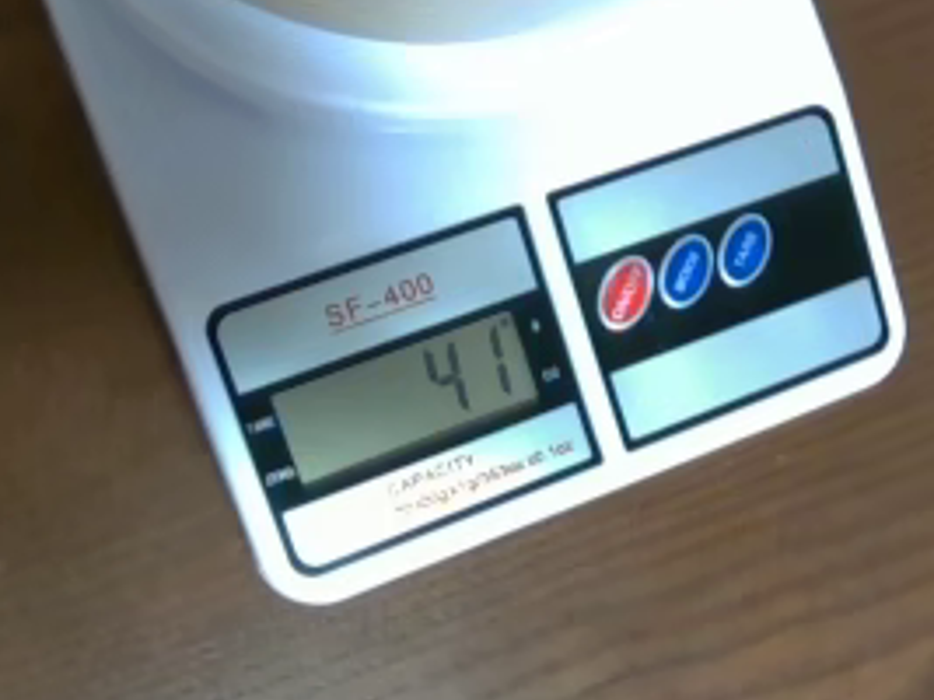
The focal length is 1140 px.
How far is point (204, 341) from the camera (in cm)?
21.5
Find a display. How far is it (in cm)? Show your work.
Pixel: (442, 383)
Edge pixels: (288, 440), (522, 355)
Size in pixels = sqrt((522 - 288)^2 + (440 - 355)^2) = 249 px
Physical size ≈ 5.0 cm
Depth = focal length * physical size / size in pixels = 1140 * 5.0 / 249 = 22.9 cm
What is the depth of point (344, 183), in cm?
22.0
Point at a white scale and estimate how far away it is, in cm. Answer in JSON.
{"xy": [519, 288], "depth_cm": 22.9}
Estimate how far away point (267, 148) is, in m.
0.22
